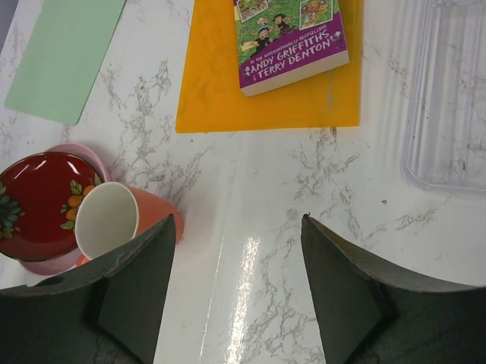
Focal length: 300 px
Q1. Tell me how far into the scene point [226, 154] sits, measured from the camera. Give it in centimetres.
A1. 38.3

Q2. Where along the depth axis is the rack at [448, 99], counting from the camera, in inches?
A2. 12.0

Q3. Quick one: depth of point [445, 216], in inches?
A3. 11.2

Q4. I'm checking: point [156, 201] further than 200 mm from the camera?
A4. yes

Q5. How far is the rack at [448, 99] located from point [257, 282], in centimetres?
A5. 28.3

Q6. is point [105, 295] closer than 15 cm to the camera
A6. yes

